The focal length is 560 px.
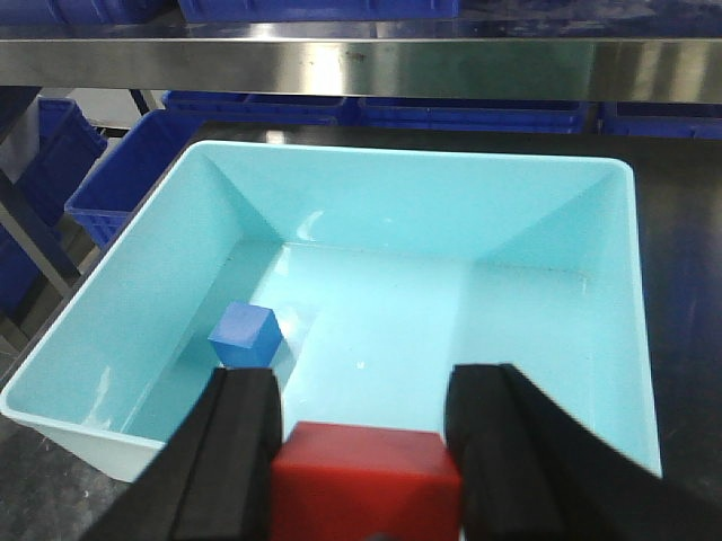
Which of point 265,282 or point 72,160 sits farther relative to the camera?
point 72,160

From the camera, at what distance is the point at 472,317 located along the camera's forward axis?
16.11 inches

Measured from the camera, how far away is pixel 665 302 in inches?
15.81

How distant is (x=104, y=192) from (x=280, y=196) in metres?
0.712

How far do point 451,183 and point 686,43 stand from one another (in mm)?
234

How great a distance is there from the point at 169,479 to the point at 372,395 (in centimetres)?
30.8

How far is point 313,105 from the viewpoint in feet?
3.578

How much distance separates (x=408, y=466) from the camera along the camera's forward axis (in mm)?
94

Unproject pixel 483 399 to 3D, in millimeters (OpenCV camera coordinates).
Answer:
(21, 25, 95)

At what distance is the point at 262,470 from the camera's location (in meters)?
0.086

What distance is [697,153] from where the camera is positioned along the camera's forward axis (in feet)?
1.673

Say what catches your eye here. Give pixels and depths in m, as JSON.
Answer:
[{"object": "red cube", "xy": [367, 475], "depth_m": 0.092}, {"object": "blue cube", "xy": [246, 336], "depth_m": 0.379}, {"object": "light teal tub", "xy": [114, 327], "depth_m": 0.367}]

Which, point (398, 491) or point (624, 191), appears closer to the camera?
point (398, 491)

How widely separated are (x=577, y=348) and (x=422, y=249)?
0.139 meters

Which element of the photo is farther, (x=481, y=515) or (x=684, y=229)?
(x=684, y=229)

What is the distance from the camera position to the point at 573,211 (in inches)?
15.30

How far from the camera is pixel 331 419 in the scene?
368mm

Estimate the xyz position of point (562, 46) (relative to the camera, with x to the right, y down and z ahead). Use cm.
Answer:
(17.1, -17.3, 47.6)
